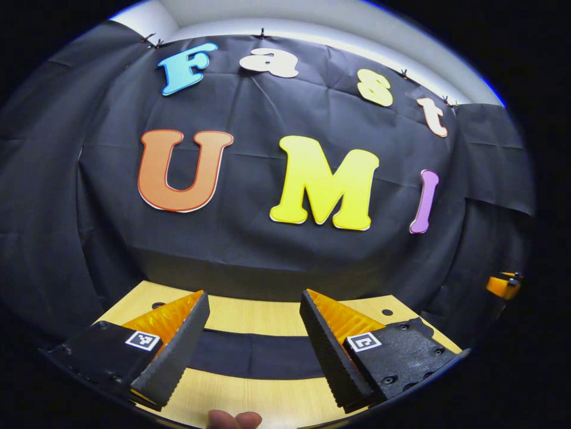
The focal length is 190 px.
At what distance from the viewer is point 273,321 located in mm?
508

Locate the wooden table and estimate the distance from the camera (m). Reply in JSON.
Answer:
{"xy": [262, 319], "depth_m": 0.509}

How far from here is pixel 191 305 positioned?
106 millimetres

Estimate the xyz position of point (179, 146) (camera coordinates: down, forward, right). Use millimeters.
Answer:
(-246, 497, -324)

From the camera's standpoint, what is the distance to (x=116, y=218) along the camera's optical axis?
1.468ft

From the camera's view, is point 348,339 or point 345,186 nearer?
point 348,339

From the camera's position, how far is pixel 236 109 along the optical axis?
521 millimetres

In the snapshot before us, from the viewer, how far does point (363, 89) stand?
1.828 feet

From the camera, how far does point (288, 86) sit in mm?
528

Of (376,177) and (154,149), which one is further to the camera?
(376,177)

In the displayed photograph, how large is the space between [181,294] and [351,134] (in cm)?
85.7

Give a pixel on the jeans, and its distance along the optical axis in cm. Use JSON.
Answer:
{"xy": [253, 354], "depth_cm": 32.4}

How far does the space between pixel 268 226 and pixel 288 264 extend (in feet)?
0.506

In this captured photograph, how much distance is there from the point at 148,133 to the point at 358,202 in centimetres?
75.7

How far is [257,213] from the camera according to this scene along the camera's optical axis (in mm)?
552

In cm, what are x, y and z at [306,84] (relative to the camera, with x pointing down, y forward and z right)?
(-52.7, 53.6, 9.4)

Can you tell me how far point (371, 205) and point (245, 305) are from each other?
57.6 cm

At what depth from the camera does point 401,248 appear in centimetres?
68.1

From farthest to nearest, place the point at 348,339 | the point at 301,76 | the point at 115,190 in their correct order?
the point at 301,76 → the point at 115,190 → the point at 348,339
